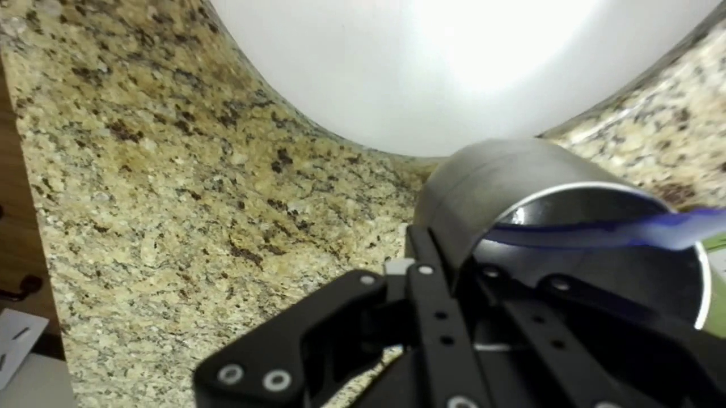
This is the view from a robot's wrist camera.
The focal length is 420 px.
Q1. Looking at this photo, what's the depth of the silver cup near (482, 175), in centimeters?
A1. 14.5 cm

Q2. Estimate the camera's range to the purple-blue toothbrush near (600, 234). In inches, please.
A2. 5.1 in

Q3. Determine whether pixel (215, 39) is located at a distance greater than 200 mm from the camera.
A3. yes

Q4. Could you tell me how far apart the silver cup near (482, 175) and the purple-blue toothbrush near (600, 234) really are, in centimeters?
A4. 4.1 cm

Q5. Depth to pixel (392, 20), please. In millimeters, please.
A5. 260 mm

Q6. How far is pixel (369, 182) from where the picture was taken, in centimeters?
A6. 30.4 cm

